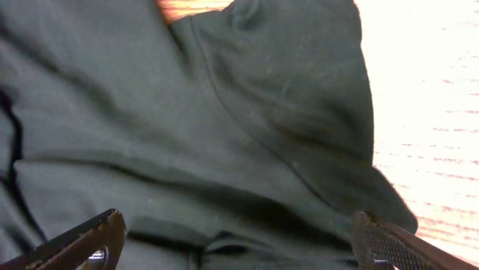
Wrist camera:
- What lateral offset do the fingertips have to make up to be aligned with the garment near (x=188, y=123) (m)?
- left 0.037 m
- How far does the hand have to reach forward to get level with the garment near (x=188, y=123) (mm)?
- 99 mm
